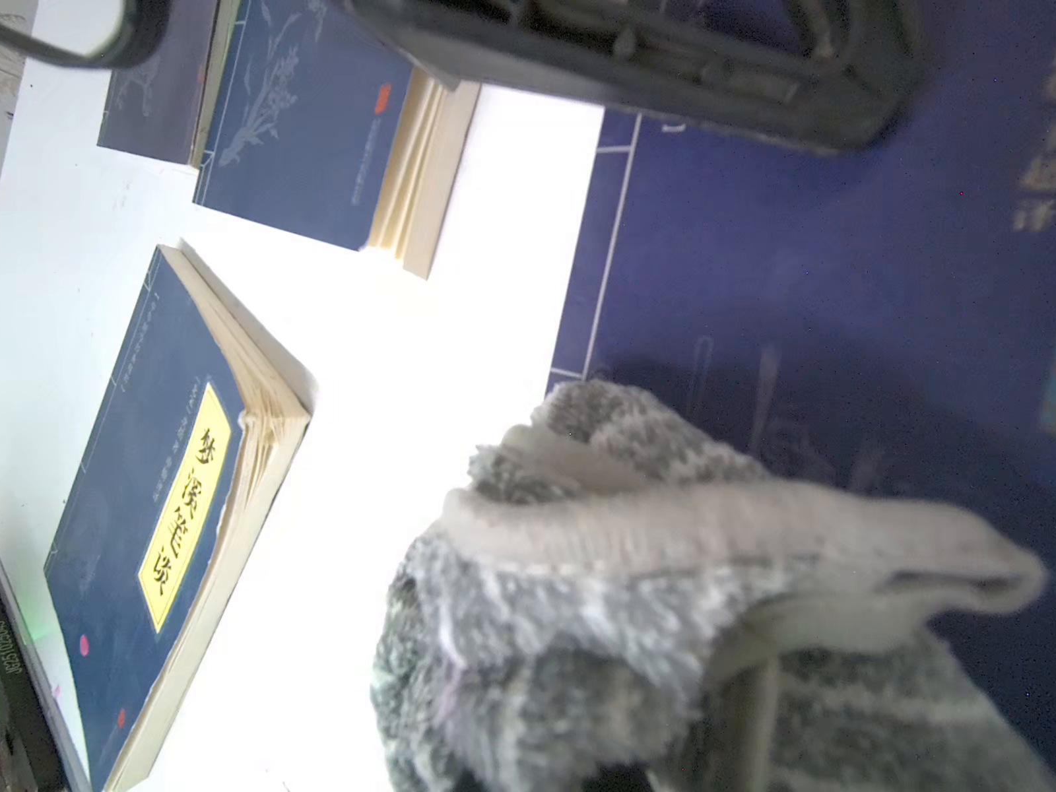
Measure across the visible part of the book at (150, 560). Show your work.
Actual size ≈ 19.9 cm
Edge pixels: (85, 745), (237, 318)
Size in pixels = √((237 - 85)² + (745 - 318)²) = 453 px
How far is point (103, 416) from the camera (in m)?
0.219
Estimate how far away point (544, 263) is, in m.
0.114
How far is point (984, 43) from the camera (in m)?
0.073
